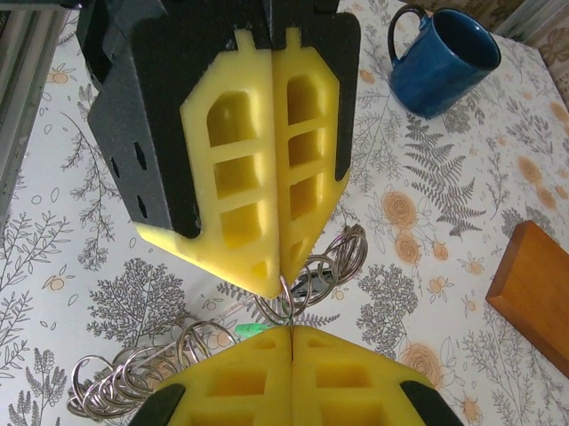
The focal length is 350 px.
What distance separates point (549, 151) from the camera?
492 millimetres

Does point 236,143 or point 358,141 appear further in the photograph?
point 358,141

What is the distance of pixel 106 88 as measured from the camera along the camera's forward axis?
67mm

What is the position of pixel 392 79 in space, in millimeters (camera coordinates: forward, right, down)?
(417, 127, -161)

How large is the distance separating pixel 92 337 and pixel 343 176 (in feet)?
0.671

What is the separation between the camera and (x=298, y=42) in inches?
2.69

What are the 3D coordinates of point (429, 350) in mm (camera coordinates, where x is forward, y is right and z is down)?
(294, 122, 117)

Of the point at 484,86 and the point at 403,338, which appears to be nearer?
the point at 403,338

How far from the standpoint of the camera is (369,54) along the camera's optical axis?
1.431 feet

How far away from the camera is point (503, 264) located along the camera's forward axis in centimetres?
35.9

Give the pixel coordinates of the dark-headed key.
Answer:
[316,282]

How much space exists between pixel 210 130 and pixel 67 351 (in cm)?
20.9

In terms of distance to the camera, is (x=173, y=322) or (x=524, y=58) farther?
(x=524, y=58)

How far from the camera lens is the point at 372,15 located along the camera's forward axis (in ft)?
1.567

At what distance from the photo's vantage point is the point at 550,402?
12.38 inches

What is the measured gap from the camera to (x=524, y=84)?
1.795ft

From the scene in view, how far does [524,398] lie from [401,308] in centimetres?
13.9

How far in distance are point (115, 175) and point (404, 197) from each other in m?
0.315
